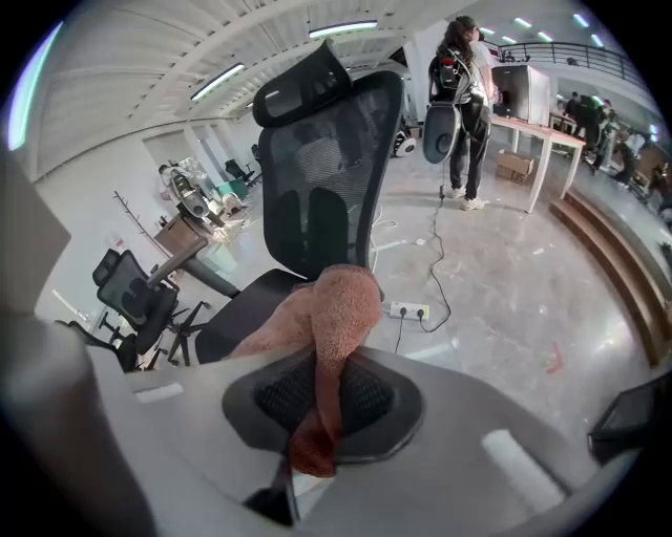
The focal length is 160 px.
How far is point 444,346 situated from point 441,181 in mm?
1840

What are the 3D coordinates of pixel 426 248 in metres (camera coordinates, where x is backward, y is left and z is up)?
(-1.037, -0.683, 0.120)

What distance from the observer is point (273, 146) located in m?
0.441

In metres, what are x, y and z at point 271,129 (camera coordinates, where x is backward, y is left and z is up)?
(-0.421, 0.205, 0.459)

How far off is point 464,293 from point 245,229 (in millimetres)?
2761

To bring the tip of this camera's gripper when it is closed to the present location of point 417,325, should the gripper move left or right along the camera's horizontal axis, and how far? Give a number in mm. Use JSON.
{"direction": "right", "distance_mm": 451}

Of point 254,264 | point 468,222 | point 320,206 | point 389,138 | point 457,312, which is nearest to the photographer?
point 389,138

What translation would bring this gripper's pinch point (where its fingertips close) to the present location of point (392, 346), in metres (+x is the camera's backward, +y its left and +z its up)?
(-0.603, -0.307, -0.356)

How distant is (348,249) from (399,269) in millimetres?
735

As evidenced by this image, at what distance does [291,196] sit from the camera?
1.506 ft

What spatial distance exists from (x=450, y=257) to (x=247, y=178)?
582.7 cm

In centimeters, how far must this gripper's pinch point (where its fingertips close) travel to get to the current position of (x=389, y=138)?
36.2

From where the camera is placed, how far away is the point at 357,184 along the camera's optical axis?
13.16 inches

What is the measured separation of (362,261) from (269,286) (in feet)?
1.312

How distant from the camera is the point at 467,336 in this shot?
0.606 m

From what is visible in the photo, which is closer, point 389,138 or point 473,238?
point 389,138

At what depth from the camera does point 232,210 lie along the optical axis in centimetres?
320.6

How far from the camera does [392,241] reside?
117.7 centimetres

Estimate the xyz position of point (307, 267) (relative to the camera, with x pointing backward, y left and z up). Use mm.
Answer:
(-520, 82, -11)

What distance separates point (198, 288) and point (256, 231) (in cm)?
109.0

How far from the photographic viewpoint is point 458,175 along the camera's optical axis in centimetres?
111.2

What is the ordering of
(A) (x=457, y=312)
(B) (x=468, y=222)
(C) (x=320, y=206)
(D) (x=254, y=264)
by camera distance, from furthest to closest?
1. (D) (x=254, y=264)
2. (B) (x=468, y=222)
3. (A) (x=457, y=312)
4. (C) (x=320, y=206)

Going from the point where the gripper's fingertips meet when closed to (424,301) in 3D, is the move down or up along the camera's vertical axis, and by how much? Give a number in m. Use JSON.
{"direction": "down", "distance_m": 0.155}

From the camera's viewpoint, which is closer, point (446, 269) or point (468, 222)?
point (446, 269)

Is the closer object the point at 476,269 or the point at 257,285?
the point at 257,285

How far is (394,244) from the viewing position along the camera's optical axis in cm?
115.0

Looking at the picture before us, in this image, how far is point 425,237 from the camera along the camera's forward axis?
1.100m
